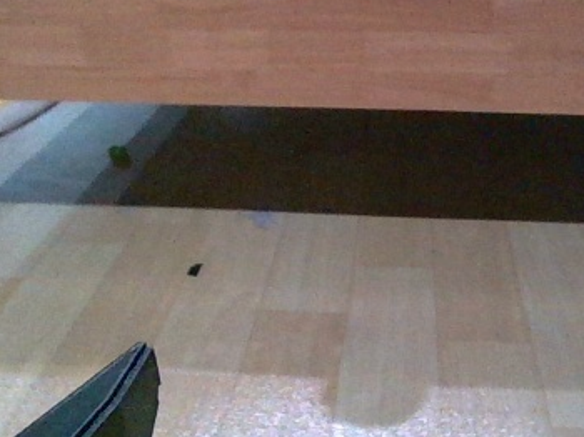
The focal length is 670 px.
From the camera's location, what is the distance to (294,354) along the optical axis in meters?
0.907

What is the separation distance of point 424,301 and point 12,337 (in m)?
0.588

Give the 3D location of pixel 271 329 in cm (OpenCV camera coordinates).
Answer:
(-2.7, 15.7, 95.3)

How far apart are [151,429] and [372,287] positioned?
36.59 inches

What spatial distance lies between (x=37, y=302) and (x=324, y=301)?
0.431 metres

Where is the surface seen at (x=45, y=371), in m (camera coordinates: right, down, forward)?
(-0.321, 0.201, 0.915)

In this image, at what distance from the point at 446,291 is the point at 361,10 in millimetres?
428

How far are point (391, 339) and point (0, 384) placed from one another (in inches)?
20.17

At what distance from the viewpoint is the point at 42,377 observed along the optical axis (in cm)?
90.6

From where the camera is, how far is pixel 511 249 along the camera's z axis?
1.069m

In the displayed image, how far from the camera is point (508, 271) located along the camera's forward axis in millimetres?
1024

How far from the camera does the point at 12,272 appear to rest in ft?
3.657

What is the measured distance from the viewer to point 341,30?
91.9 cm

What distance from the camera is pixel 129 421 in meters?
0.094

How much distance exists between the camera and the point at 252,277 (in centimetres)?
105.6

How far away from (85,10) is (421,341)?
2.177ft

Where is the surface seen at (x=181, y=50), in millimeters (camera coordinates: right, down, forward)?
(-156, -241, 978)

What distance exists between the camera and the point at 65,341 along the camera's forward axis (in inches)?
37.98
